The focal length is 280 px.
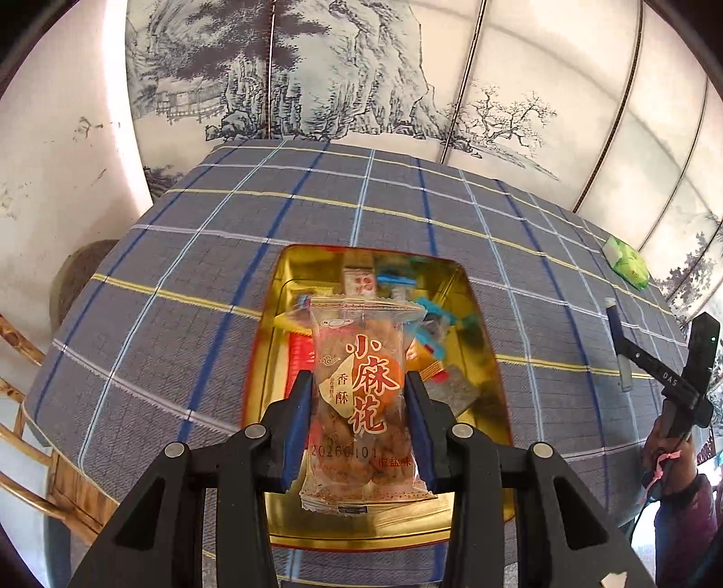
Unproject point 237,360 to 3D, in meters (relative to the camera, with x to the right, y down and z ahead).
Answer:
(-0.106, 0.045, 0.222)

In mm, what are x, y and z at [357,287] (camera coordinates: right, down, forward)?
(-2, -18, 256)

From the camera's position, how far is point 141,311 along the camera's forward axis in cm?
23.3

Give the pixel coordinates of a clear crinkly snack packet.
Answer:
(361, 398)

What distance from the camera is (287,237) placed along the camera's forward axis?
33.1 cm

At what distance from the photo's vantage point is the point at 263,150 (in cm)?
51.6

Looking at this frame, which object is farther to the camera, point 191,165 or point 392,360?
point 191,165

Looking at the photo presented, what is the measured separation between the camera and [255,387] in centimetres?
17.7

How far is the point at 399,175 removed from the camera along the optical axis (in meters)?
0.493

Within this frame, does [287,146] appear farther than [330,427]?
Yes

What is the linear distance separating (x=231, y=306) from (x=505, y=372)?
0.925ft

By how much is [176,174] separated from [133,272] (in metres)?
0.676

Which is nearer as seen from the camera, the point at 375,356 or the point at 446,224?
the point at 375,356

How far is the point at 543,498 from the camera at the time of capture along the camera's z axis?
4.4cm

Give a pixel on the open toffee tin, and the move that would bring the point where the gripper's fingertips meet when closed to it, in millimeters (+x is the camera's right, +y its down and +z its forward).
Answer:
(486, 357), offset (103, 5, 76)

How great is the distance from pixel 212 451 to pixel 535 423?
0.270 metres

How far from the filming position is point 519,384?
0.792ft

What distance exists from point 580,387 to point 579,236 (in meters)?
0.461

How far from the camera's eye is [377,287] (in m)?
0.265
